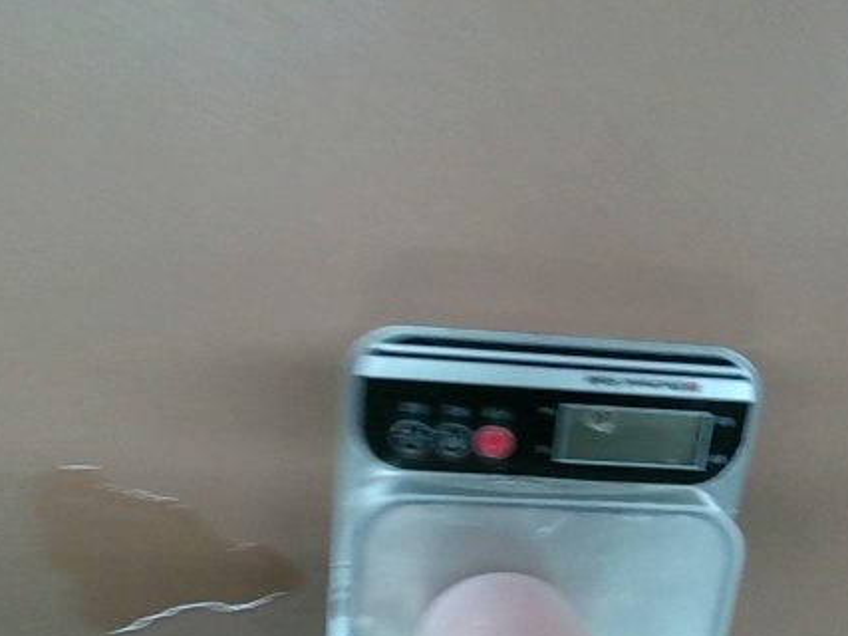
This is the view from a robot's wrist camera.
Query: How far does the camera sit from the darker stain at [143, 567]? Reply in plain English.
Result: It's 30.1 cm away.
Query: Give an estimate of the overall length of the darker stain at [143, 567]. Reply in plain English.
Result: around 9.0 cm
